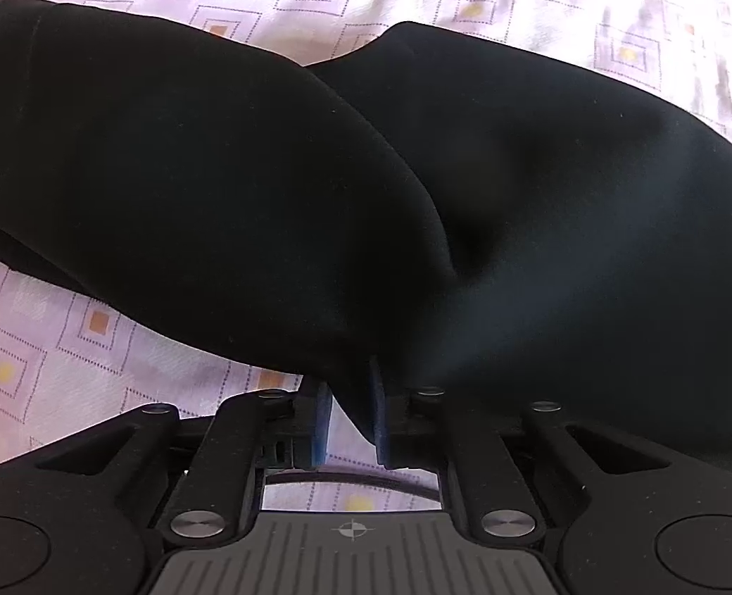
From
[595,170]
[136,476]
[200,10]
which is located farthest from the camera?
[200,10]

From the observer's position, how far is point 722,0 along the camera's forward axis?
0.751 feet

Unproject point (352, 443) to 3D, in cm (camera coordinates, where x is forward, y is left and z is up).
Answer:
(18.1, 0.4, -5.1)

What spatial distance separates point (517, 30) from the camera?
0.227 metres

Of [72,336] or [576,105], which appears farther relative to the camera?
[72,336]

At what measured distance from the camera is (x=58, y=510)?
6.0 cm

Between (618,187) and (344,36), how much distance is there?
147 millimetres

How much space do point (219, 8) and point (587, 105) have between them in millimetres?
191

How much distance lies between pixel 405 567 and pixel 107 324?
0.193 metres

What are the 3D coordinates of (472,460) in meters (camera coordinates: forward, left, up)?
(0.079, -0.017, -0.026)

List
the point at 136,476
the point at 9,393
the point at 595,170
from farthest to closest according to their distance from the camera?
the point at 9,393, the point at 595,170, the point at 136,476

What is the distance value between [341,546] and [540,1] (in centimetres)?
26.6

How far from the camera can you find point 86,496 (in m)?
0.064

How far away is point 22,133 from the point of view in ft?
0.614

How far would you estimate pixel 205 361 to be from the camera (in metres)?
0.201

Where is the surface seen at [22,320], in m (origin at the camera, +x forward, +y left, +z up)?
(0.213, 0.163, -0.014)

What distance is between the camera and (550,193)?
170 mm

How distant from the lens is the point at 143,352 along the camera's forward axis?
0.666ft

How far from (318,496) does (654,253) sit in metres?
0.146

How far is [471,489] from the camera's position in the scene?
0.231 ft

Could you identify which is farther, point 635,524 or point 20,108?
point 20,108

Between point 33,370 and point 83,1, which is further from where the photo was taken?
point 83,1

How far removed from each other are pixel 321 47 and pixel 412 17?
0.157 feet
